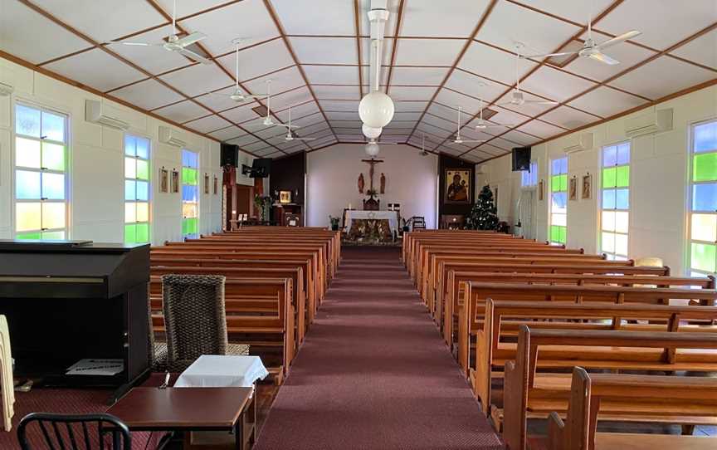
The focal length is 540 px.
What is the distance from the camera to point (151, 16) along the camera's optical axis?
5.91 meters

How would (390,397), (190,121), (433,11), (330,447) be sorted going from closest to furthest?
(330,447)
(390,397)
(433,11)
(190,121)

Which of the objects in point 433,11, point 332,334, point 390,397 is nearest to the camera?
point 390,397

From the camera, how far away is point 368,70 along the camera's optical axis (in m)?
9.80

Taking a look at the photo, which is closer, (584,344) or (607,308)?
(584,344)

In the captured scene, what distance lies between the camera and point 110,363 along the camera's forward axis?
2820mm

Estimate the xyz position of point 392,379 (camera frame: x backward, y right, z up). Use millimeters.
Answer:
(-4117, 265, -1190)

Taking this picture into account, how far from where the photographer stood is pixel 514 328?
3.88 metres

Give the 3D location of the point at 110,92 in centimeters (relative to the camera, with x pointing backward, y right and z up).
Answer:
(-809, -374, 200)

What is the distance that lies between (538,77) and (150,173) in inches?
276

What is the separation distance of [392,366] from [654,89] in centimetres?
569

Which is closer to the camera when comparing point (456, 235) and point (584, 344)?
point (584, 344)

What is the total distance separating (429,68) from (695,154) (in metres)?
4.37

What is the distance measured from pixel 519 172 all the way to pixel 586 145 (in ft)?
16.4

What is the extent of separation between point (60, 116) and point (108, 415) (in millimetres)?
6697

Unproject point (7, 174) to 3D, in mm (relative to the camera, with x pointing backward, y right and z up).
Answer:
(-5902, -3874, 553)

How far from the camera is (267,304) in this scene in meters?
4.39

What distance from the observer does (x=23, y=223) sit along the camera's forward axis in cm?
627

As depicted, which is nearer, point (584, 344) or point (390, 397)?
point (584, 344)

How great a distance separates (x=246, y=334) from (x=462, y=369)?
2264 mm

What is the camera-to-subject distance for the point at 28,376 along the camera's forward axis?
9.09 ft

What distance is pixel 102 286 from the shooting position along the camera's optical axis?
7.79 ft

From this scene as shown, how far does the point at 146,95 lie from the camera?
28.4 ft
